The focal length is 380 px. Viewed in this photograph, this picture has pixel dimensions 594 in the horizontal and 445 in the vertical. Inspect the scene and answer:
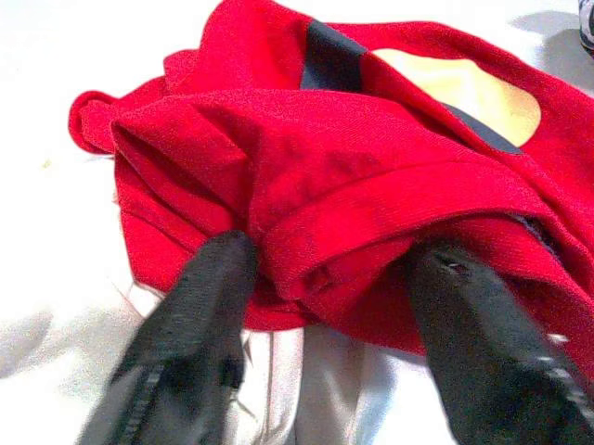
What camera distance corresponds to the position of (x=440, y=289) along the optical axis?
8.1 cm

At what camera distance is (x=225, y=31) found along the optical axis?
0.431 feet

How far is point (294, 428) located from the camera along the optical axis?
0.375 ft

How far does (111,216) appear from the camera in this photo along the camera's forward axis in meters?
0.131

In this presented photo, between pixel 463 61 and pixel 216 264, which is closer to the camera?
pixel 216 264

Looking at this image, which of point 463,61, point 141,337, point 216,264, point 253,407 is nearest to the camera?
point 141,337

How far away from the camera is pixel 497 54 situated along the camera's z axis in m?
0.138

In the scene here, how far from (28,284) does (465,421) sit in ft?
0.401

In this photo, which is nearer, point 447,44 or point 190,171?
point 190,171

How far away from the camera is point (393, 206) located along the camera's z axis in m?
0.086

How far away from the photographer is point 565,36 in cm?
35.8

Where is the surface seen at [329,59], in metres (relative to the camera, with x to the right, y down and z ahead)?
(0.011, -0.058, 0.132)

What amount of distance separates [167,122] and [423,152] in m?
0.069

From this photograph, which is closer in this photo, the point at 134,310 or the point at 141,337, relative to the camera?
the point at 141,337

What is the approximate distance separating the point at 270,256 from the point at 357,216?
2.5 centimetres

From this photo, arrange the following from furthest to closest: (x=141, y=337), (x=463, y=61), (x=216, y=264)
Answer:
(x=463, y=61) > (x=216, y=264) > (x=141, y=337)

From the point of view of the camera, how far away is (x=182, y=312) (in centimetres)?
6.6

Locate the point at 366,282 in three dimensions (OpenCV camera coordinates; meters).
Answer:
(0.018, 0.016, 0.099)

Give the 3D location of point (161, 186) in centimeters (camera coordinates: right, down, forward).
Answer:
(-4.3, -1.1, 11.6)

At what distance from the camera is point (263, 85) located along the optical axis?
136 millimetres

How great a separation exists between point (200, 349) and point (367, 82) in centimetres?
10.3

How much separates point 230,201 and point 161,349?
0.189 feet
